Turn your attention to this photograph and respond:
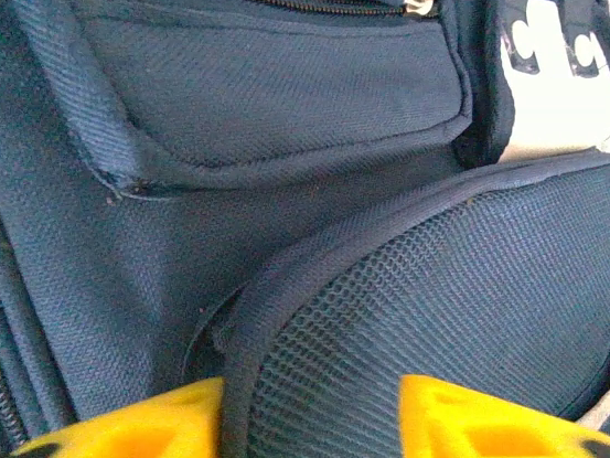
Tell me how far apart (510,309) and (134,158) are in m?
0.119

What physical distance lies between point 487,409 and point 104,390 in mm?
80

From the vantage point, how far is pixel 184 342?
0.331ft

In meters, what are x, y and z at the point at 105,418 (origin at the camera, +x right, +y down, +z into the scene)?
(-0.034, 0.032, 0.072)

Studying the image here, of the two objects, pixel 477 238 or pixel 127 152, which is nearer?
pixel 127 152

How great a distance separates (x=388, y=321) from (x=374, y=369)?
0.038ft

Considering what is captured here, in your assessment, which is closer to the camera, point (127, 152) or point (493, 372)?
point (127, 152)

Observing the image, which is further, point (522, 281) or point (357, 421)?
point (522, 281)

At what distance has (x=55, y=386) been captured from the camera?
0.100m

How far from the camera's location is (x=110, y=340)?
3.70 inches

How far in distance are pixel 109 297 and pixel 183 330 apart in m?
0.018

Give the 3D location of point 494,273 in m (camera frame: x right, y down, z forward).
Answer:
(0.057, 0.013, 0.130)

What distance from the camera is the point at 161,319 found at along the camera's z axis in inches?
3.84

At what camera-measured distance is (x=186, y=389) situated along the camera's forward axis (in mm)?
83

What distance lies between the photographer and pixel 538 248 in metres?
0.146

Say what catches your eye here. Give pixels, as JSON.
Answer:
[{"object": "mesh side pocket", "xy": [438, 326]}]

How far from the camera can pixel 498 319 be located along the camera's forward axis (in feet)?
0.437

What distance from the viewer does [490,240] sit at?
5.01 inches
